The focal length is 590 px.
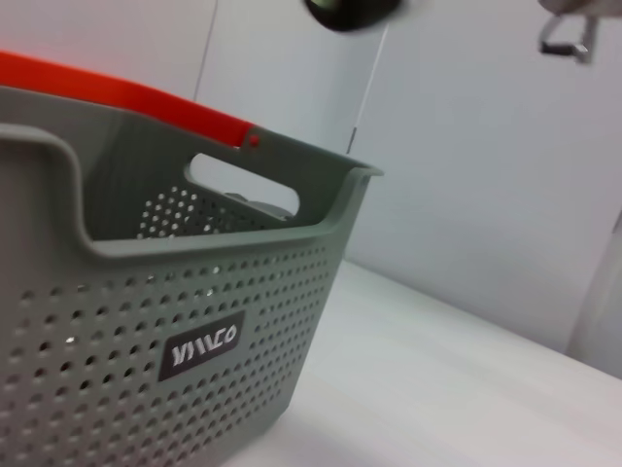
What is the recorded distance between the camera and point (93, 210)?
20.04 inches

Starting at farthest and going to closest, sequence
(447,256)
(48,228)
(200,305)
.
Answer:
(447,256), (200,305), (48,228)

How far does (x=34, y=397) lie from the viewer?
0.668 ft

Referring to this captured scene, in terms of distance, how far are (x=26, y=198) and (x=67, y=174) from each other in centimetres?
1.3

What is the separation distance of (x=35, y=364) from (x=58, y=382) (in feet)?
0.048

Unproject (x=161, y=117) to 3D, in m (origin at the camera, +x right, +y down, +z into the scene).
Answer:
(-0.121, -0.102, 0.504)

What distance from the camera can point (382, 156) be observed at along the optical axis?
91.5 cm

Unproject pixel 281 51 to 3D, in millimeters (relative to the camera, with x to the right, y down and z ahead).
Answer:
(-27, -215, 685)

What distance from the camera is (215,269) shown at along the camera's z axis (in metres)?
0.264

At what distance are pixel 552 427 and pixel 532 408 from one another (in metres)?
0.032

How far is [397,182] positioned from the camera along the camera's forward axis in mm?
909

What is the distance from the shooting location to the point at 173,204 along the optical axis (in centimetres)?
50.4

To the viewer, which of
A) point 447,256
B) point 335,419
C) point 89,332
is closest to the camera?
point 89,332

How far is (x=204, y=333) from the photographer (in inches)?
10.73

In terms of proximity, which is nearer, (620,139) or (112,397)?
(112,397)

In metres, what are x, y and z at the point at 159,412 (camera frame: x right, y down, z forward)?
(-0.065, 0.078, 0.265)

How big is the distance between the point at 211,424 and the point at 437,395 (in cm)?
29.6

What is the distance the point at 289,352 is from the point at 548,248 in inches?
22.56

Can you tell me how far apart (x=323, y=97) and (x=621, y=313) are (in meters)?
0.494

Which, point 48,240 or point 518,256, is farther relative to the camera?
point 518,256

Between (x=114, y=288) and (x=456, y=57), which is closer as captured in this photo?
(x=114, y=288)

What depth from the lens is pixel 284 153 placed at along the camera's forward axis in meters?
0.454

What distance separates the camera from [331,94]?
822 millimetres
